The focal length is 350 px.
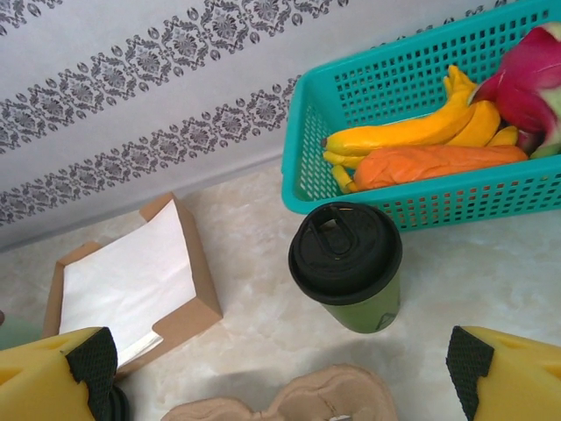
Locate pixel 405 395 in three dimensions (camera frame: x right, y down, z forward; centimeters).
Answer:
(10.5, 15.2, 28.7)

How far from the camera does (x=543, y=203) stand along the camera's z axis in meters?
0.323

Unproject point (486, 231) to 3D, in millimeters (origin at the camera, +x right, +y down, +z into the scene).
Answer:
(209, 18, 349)

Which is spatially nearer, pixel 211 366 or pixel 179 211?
pixel 211 366

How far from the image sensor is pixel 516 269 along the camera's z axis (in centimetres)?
31.5

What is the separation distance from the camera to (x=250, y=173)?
57.1 centimetres

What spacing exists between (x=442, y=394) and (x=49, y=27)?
1.971 ft

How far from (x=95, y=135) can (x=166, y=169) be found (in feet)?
0.405

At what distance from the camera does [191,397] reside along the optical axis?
35.9cm

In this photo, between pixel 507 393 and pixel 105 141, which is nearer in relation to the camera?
pixel 507 393

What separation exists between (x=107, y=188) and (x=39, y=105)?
177 millimetres

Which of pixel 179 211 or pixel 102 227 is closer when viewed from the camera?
pixel 179 211

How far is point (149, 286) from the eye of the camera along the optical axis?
43.2 centimetres

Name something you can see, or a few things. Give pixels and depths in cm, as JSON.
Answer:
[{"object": "basket", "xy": [298, 149], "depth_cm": 38.5}]

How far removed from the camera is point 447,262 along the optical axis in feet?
1.129

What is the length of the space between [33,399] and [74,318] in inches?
17.70

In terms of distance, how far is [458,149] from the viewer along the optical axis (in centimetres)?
31.8

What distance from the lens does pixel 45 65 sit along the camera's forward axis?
47.6 centimetres
